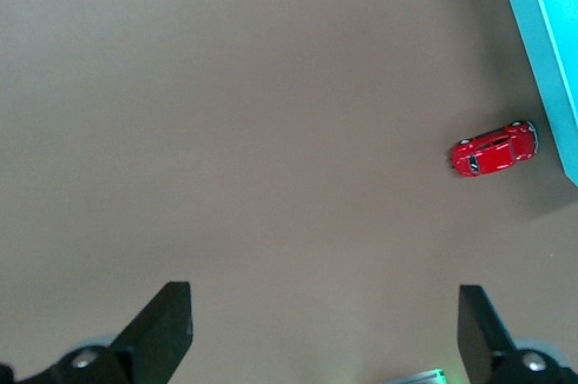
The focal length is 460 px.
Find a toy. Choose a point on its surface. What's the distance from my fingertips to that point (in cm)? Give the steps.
Where the fingertips would meet: at (329, 293), depth ≈ 16.4 cm
Toy: at (493, 150), depth ≈ 55.2 cm
Ahead = object depth - fingertip depth = 55.2 - 16.4 = 38.8 cm
Right of the fingertips ≈ 17.4 cm
Down from the fingertips ≈ -3.3 cm
Distance = √(ahead² + right² + down²) = √(38.8² + 17.4² + (-3.3)²) = 42.7 cm
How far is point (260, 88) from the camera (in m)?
0.541
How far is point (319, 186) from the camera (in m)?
0.580
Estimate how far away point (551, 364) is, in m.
0.104
